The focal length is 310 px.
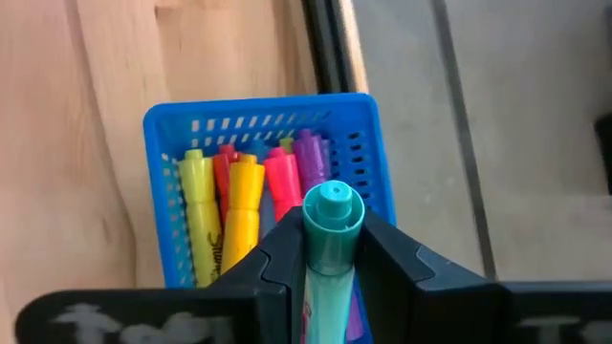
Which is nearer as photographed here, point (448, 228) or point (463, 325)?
point (463, 325)

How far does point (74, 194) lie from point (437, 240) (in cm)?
134.6

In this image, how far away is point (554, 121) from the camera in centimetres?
164.5

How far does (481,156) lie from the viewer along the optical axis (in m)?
1.43

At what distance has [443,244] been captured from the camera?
130.0cm

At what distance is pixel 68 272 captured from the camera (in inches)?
6.38

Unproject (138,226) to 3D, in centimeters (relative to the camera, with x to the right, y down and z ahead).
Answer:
(-9.2, 3.2, 17.1)

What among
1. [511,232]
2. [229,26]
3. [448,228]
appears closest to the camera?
[229,26]

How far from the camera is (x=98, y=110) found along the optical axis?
16.8cm

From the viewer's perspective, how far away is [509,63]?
5.092 feet

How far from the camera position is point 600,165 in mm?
1767

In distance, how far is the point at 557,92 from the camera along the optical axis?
5.501ft

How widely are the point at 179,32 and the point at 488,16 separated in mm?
1789

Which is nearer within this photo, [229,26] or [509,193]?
[229,26]

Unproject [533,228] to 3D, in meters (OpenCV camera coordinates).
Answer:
(1.120, 0.290, 1.510)

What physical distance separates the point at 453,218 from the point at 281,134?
1355 mm

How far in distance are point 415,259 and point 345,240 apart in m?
0.02

